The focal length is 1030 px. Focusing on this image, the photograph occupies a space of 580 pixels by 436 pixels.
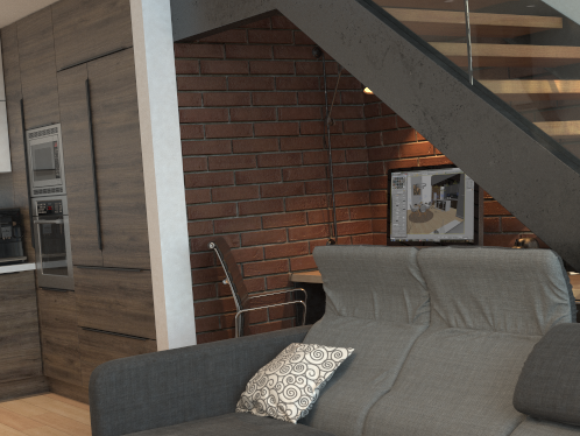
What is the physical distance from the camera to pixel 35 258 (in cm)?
675

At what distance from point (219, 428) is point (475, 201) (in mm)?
2010

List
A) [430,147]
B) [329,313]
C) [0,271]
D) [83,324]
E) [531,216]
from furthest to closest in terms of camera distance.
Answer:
[0,271]
[83,324]
[430,147]
[329,313]
[531,216]

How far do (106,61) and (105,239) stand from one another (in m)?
0.98

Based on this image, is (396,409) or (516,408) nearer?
(516,408)

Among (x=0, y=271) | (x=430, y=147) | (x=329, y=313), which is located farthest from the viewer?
(x=0, y=271)

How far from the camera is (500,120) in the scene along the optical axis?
344 centimetres

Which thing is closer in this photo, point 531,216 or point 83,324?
point 531,216

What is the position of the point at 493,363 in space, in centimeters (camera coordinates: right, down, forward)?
(65, 46, 326)

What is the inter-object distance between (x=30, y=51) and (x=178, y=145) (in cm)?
172

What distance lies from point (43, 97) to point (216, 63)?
4.83 feet

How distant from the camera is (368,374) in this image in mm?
3693

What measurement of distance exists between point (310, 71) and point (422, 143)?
76 cm

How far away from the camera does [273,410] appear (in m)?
3.72

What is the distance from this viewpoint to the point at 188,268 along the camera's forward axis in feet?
17.5

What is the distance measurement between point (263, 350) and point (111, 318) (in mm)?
2002

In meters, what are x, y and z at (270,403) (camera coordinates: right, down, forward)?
(-0.07, 0.67, 3.73)

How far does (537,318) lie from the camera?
10.6 feet

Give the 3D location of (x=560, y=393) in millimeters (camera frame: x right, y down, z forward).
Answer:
(752, 487, 2833)

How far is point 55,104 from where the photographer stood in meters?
6.26

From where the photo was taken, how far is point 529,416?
9.83 feet

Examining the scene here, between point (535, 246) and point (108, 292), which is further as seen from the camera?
point (108, 292)

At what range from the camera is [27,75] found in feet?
21.7
